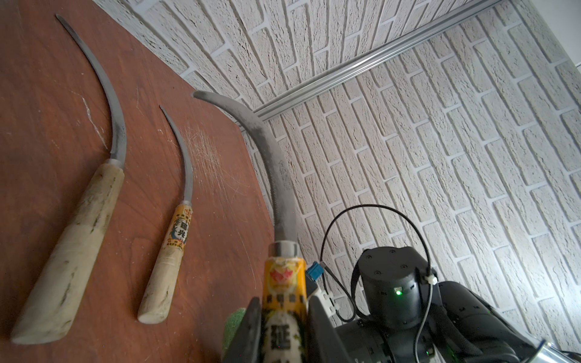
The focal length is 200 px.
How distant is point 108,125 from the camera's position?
219mm

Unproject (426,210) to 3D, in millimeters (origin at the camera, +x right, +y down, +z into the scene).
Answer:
(414, 65, 598)

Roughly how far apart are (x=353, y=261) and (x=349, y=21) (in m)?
0.618

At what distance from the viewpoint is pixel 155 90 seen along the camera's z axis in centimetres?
31.8

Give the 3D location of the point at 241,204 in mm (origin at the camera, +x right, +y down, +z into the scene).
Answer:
(-103, 39, 477)

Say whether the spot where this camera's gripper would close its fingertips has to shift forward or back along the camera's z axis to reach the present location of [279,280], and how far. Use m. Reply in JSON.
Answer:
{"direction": "back", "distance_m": 0.021}

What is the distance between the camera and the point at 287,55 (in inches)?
20.87

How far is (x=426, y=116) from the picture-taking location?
0.616m

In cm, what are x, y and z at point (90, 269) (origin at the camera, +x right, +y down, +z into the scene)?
(-13.5, 5.3, 14.0)

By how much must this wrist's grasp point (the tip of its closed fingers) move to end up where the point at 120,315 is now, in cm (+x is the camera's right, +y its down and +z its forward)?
(-13.5, 4.7, 7.1)

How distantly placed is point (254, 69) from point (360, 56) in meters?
0.352

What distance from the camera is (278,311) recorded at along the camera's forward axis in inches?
2.78

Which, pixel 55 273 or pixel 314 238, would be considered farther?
pixel 314 238

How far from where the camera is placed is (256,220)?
0.522 meters

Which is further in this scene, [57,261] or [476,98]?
[476,98]

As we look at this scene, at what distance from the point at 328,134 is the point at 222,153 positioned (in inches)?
14.24

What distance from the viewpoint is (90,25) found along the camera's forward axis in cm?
24.3

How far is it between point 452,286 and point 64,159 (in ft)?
1.376

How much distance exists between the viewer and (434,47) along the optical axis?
0.626 m

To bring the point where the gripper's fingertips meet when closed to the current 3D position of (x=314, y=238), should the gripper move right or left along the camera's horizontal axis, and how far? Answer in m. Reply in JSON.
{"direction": "right", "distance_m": 0.092}

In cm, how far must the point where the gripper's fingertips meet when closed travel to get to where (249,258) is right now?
33.8

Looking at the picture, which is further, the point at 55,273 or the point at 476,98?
the point at 476,98

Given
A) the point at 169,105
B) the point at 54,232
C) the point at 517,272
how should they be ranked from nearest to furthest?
the point at 54,232 → the point at 169,105 → the point at 517,272

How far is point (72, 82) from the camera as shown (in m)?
0.198

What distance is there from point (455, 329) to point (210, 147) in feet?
1.481

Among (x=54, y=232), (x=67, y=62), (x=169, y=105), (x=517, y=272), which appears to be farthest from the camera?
(x=517, y=272)

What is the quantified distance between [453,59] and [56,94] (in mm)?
875
